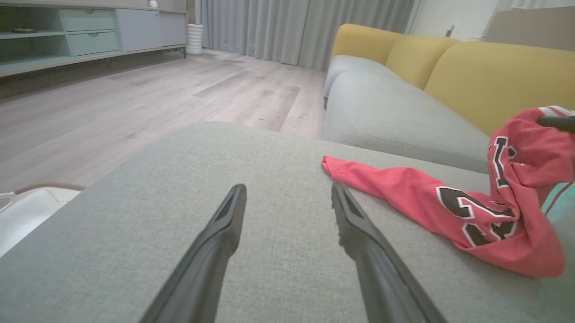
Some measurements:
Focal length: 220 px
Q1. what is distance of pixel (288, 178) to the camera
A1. 0.313 meters

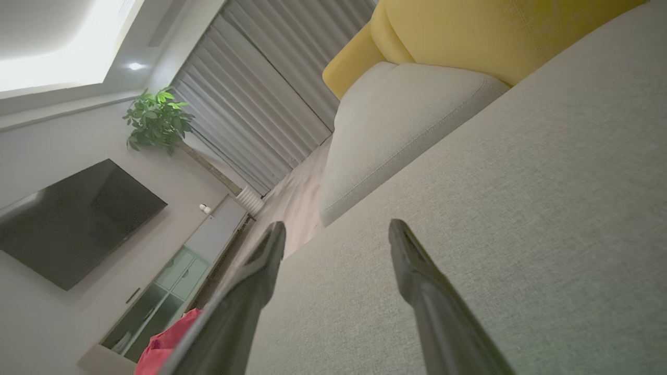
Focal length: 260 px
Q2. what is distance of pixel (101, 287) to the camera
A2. 2.011 meters

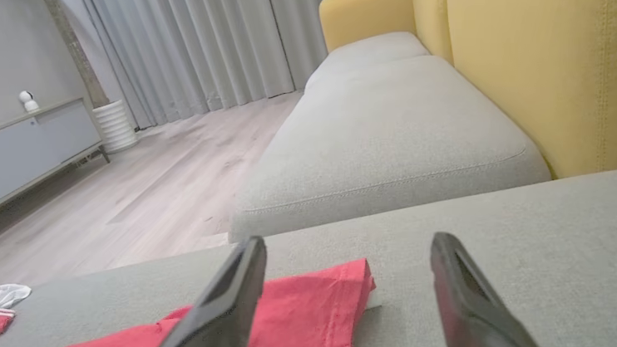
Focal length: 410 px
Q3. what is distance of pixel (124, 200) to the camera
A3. 2.205 meters

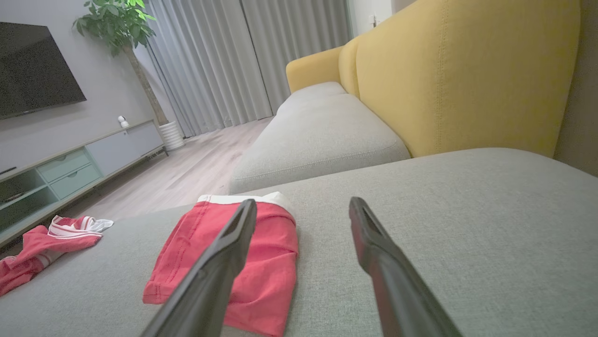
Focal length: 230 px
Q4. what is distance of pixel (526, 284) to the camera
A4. 0.188 meters

